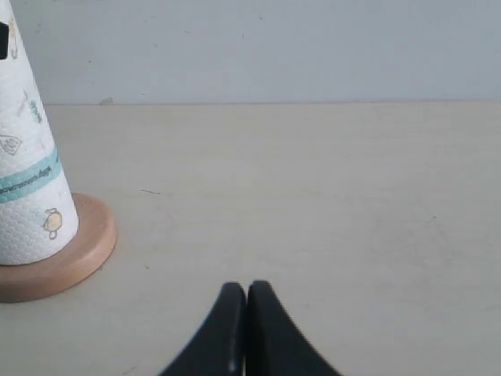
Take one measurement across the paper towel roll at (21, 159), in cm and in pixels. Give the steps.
Actual size ≈ 17.3 cm
Endpoints: (21, 40), (21, 263)
Size in pixels = 263 - 40 = 223 px
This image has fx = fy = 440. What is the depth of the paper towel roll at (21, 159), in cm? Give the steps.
Depth = focal length · actual size / size in pixels = 440 · 17.3 / 223 = 34.1 cm
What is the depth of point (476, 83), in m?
0.66
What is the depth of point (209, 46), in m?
0.63
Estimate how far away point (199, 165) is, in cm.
53.2
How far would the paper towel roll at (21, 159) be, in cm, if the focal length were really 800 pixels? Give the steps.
Depth = focal length · actual size / size in pixels = 800 · 17.3 / 223 = 62.1 cm
